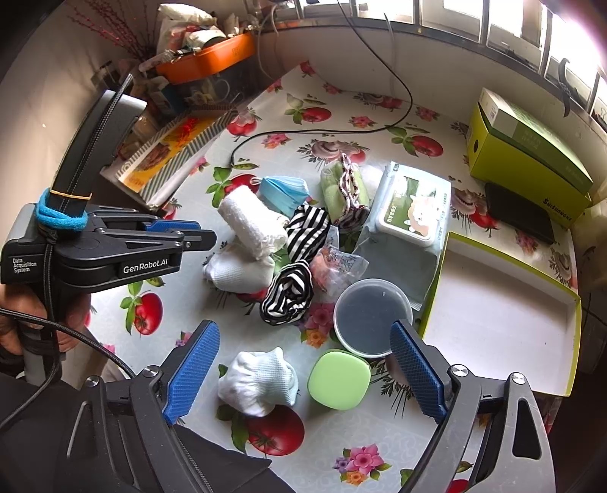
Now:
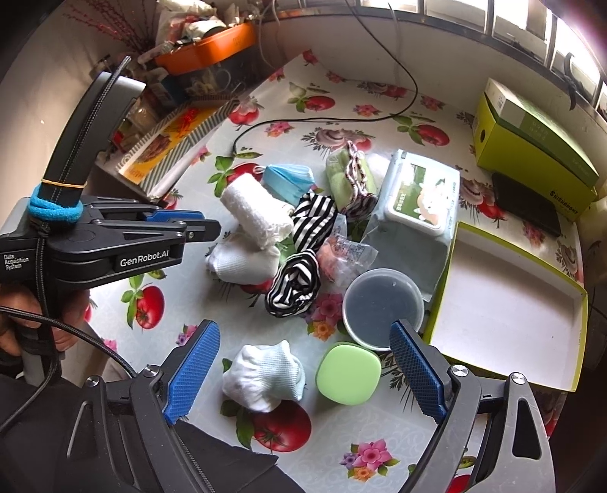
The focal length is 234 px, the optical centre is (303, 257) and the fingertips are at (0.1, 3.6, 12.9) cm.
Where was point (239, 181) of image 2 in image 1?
[236, 193]
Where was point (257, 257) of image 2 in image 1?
[252, 267]
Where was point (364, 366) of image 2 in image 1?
[354, 372]
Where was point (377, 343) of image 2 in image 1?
[367, 350]
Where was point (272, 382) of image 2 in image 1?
[266, 387]
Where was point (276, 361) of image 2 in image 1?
[270, 367]
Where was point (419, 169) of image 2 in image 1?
[411, 181]
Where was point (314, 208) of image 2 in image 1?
[308, 220]
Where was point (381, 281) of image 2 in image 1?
[371, 291]
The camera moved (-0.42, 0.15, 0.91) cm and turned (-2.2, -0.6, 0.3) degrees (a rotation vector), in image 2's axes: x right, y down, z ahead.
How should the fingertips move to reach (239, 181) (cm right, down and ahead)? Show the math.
In image 1: (236, 193)
Lens distortion: small
Without the rotation = (236, 193) rotated by (2.2, 0.6, -0.3) degrees = (238, 184)
Parallax in y = 184 - 181 = 3 px, too small to triangulate
Estimated depth ≈ 26.1 cm
Right of the camera ≈ -7.5 cm
Down from the camera ≈ -9.0 cm
From the fingertips = (right, down, depth) - fingertips = (-7.5, -9.0, 26.1) - (0.1, 3.6, 12.9) = (-7.6, -12.6, 13.2) cm
Between the fingers? no
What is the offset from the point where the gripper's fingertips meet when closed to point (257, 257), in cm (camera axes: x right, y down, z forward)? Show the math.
In image 1: (252, 267)
Lens distortion: small
Without the rotation = (252, 267) rotated by (2.2, 0.6, -0.3) degrees = (255, 258)
Parallax in x = 255 - 257 = -2 px, too small to triangulate
Estimated depth ≈ 23.9 cm
Right of the camera = (x - centre x) * depth / focal length = (257 - 303) * 23.9 / 234 = -4.7 cm
Down from the camera = (y - centre y) * depth / focal length = (257 - 257) * 23.9 / 234 = 0.0 cm
From the fingertips = (right, down, depth) - fingertips = (-4.7, 0.0, 23.9) - (0.1, 3.6, 12.9) = (-4.8, -3.6, 11.0) cm
Between the fingers? no
